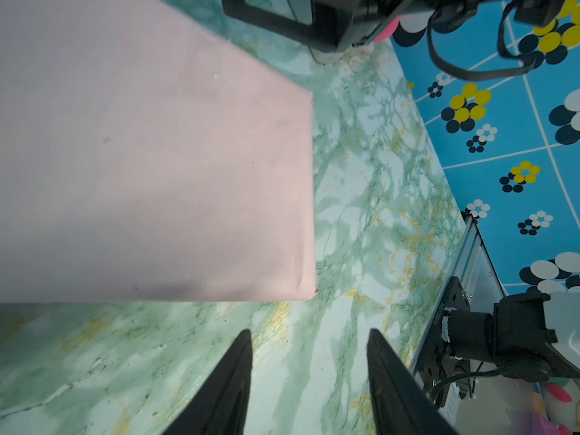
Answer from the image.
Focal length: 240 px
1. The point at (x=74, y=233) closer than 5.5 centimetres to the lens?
no
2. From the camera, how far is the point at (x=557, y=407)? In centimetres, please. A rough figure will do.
around 55 centimetres
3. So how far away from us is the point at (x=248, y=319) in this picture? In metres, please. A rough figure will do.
around 0.21 metres
